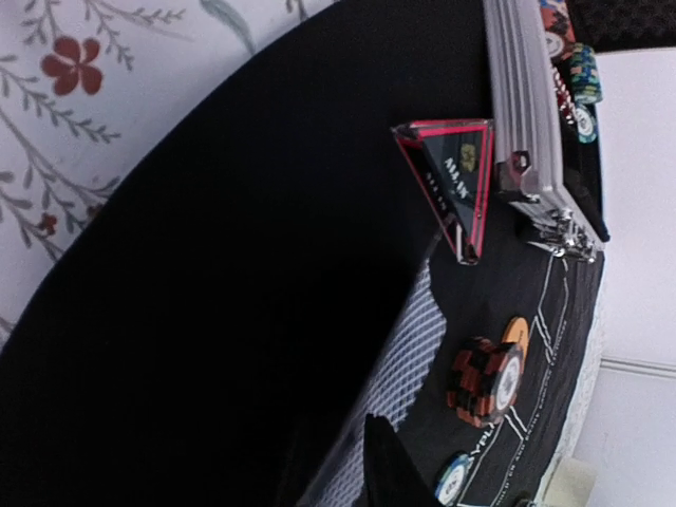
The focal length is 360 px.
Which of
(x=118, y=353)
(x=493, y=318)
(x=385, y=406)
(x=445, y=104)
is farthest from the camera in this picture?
(x=493, y=318)

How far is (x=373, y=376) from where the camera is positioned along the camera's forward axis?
109mm

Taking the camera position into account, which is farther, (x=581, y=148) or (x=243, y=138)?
(x=581, y=148)

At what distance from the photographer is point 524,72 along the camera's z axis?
0.454ft

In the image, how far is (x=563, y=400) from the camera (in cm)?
38.2

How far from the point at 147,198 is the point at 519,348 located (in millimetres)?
162

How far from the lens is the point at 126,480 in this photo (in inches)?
2.38

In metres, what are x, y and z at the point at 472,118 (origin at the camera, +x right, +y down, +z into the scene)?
(0.059, -0.056, 0.140)

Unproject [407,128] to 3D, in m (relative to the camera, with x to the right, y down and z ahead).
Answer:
(0.024, -0.039, 0.112)

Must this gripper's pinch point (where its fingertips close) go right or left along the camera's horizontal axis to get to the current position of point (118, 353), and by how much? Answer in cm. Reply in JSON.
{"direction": "left", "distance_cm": 4.4}

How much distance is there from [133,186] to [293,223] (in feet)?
0.131

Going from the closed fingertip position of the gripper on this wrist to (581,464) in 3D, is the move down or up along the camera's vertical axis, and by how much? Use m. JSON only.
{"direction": "down", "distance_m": 0.334}

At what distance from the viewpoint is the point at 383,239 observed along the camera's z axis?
4.46 inches

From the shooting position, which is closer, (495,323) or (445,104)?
(445,104)

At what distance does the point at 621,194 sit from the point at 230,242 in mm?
641

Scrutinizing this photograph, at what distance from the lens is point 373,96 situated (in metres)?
0.107

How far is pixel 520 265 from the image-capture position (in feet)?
0.667

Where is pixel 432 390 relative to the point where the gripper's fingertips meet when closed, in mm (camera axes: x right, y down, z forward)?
(41, 8, 47)

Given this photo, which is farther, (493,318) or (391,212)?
(493,318)

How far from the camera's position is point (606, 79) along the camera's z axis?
34.8 centimetres

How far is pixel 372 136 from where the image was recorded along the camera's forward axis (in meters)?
0.107

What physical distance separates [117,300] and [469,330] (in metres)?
0.146

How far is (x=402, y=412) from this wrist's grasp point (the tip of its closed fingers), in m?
0.040

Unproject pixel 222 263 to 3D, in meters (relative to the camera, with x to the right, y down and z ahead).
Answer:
(-0.025, 0.003, 0.077)

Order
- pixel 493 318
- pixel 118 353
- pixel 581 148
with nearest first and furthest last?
pixel 118 353 → pixel 493 318 → pixel 581 148

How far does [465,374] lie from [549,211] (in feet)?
0.302
